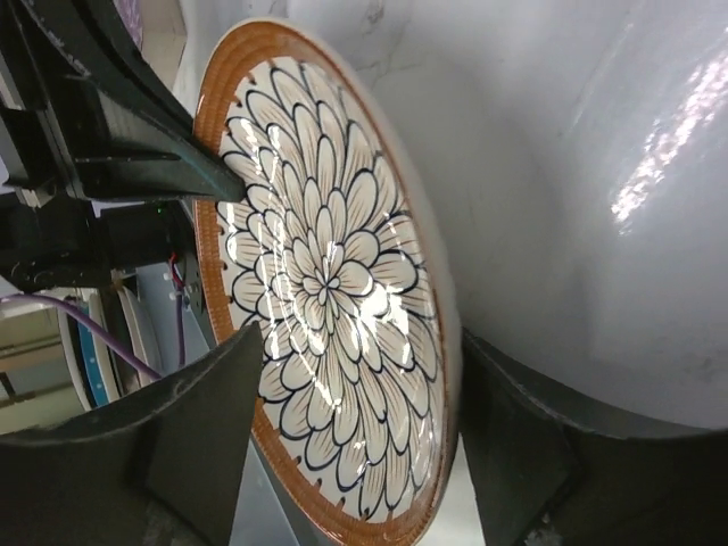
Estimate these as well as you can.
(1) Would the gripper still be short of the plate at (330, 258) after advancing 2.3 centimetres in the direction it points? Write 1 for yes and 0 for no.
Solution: 1
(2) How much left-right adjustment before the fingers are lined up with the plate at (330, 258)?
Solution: 11 millimetres left
